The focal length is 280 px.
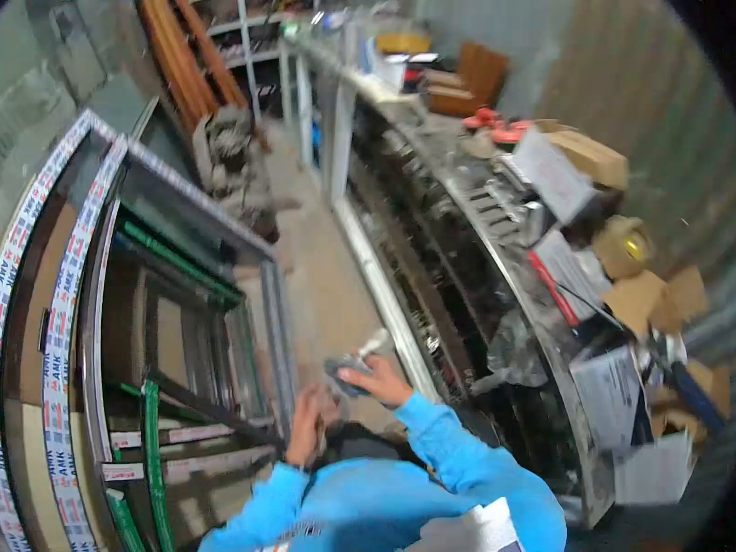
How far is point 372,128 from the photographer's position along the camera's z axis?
119.7cm

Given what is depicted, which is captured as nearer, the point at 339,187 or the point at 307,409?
the point at 307,409

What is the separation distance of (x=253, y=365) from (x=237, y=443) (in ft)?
1.389

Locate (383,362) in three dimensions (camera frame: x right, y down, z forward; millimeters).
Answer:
(29, 151, 478)

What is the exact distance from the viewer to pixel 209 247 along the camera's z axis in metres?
1.132

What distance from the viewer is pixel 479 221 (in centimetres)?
64.3

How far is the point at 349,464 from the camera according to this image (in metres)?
0.520

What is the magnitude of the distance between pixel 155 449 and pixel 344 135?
4.963ft

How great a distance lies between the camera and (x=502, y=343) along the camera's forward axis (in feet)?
2.341

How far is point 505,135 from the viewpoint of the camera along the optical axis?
0.684m

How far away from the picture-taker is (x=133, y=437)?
1.317ft

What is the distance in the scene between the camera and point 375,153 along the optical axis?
4.094 ft

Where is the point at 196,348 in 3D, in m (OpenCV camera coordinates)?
(-0.979, 0.417, 1.370)

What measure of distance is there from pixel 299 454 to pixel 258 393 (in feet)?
3.108

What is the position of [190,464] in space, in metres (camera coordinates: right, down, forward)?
(-0.468, 0.518, 0.528)

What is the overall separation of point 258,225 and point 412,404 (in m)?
1.243

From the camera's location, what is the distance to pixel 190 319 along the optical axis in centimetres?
143.3

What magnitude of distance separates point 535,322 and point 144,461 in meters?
0.930

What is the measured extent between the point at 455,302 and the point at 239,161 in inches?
44.36
